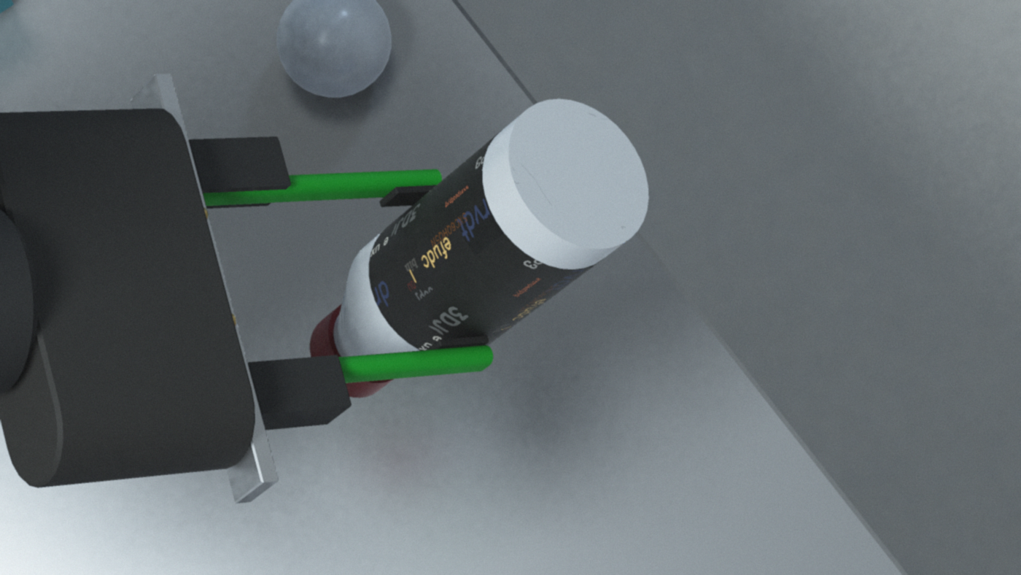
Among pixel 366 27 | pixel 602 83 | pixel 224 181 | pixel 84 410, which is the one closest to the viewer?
pixel 84 410

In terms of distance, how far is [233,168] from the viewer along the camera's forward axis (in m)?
0.972

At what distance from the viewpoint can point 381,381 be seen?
1052mm

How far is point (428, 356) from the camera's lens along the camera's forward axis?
985 millimetres

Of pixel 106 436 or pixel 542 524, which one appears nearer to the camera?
pixel 106 436

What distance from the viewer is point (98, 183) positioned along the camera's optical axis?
0.932m

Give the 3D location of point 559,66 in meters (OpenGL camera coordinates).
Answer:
(0.029, 0.128, -1.869)

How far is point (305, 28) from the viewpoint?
1.186 meters

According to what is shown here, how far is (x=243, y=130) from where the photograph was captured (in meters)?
1.221

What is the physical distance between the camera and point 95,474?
0.910 metres

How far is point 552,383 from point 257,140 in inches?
9.94

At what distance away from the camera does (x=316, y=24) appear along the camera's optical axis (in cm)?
118.5

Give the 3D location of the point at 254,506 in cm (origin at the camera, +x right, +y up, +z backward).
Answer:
(-9.5, -8.1, -119.5)

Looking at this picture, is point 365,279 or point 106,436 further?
point 365,279

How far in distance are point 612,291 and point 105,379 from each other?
33.9 cm

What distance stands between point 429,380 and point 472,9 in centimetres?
70.1

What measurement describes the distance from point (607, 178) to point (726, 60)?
0.917 meters

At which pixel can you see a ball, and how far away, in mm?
(334,44), 1184 mm
